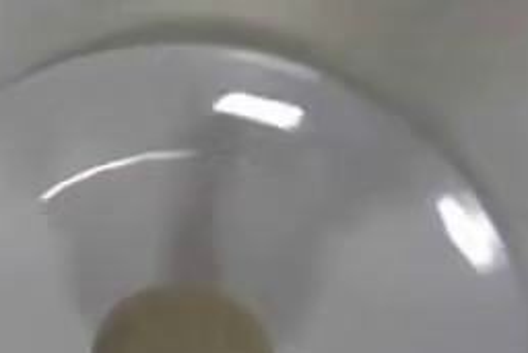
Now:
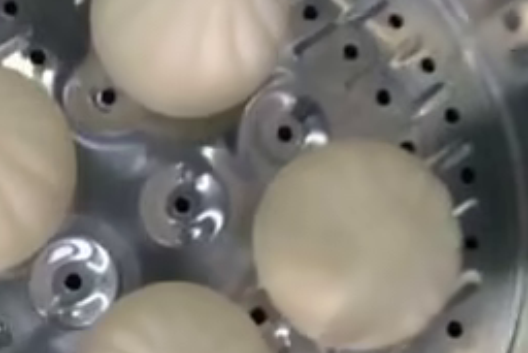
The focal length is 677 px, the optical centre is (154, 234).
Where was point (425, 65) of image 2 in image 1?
out of view
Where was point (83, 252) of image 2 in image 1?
out of view
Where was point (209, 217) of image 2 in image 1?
out of view
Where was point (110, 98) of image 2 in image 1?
out of view
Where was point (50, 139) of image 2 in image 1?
out of view
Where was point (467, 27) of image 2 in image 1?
out of view
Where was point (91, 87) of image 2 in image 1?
out of view
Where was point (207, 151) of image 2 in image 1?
out of view
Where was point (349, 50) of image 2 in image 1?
out of view
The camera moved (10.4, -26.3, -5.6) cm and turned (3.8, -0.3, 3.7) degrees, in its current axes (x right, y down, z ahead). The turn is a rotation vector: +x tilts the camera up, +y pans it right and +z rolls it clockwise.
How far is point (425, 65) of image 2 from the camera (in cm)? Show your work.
In image 1: out of view, so can't triangulate
Estimated depth ≈ 27.6 cm
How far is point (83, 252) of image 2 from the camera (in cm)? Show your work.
In image 1: out of view, so can't triangulate
Estimated depth ≈ 26.2 cm
